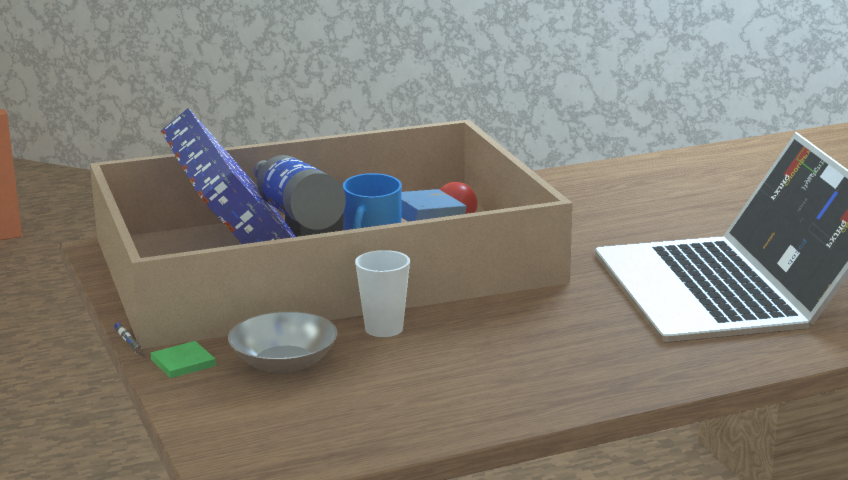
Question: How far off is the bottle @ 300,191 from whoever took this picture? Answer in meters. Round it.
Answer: 2.0 m

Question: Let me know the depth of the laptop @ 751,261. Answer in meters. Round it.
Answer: 2.1 m

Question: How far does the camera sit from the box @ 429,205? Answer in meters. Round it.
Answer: 2.1 m

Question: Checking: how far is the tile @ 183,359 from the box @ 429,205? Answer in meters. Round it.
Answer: 0.5 m

